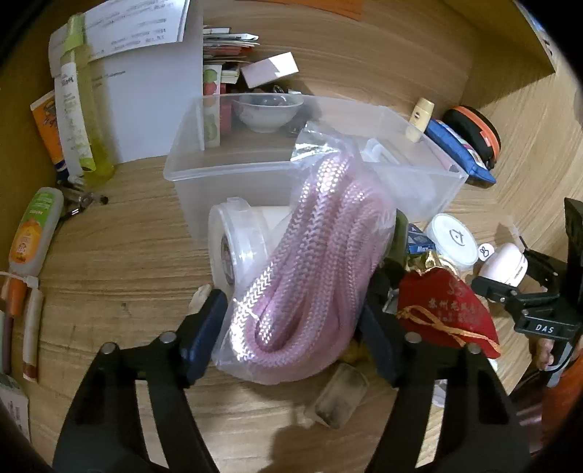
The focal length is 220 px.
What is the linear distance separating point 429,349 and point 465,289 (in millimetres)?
83

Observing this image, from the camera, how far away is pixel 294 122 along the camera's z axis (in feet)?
0.852

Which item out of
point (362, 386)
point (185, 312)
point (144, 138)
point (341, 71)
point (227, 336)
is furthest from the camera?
point (341, 71)

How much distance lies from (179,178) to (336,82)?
13.94 inches

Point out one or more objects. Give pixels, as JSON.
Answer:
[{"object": "clear glossy plastic bag", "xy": [233, 349]}]

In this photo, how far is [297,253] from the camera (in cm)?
8.6

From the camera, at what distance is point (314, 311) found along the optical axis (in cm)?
8.6

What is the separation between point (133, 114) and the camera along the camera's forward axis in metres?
0.186

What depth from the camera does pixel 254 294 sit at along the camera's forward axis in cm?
8.5

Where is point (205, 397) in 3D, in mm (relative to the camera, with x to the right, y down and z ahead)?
(-50, 94, 99)

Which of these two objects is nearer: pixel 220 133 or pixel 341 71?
pixel 220 133

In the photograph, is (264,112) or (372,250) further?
(264,112)

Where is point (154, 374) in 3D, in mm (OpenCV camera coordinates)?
(-43, 43, 50)

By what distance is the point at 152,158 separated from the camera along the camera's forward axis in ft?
0.772

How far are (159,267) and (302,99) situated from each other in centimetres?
23.3

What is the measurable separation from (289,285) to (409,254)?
0.124 metres

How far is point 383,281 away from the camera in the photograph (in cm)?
13.5

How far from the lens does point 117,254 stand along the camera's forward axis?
146 millimetres
